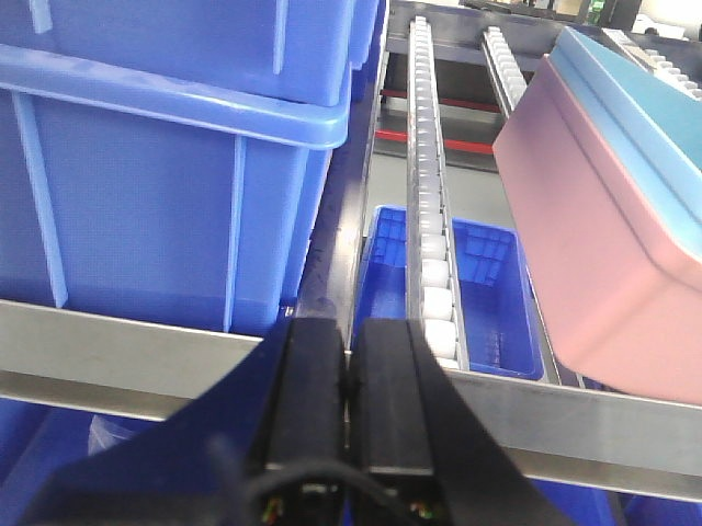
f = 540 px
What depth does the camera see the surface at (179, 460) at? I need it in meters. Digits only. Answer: 0.066
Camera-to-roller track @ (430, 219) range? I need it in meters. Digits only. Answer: 0.471
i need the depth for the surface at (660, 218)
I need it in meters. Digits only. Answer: 0.269
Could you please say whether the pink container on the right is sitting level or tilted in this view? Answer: Tilted
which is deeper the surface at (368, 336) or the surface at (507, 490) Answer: surface at (368, 336)
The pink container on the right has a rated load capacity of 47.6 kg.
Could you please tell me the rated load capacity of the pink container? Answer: The pink container's rated load capacity is 47.6 kg.
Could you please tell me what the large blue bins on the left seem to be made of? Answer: They seem to be made of plastic.
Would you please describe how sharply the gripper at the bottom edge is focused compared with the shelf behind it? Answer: The gripper looks blurry, while the shelf behind it is in sharper focus.
